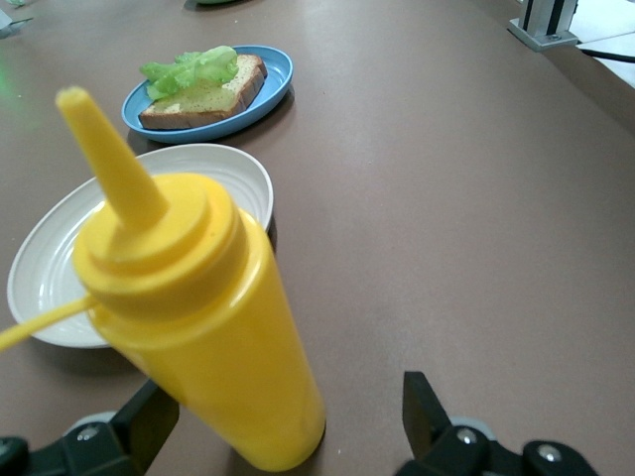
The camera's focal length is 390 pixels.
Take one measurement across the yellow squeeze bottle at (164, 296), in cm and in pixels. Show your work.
Physical span ≈ 4.1 cm
Opposite edges: (119, 351), (239, 209)
Span in the image = √((239 - 119)² + (351 - 209)²) = 186 px
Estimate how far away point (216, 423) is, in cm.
12.2
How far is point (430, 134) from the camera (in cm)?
34.6
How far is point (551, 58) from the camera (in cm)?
40.3
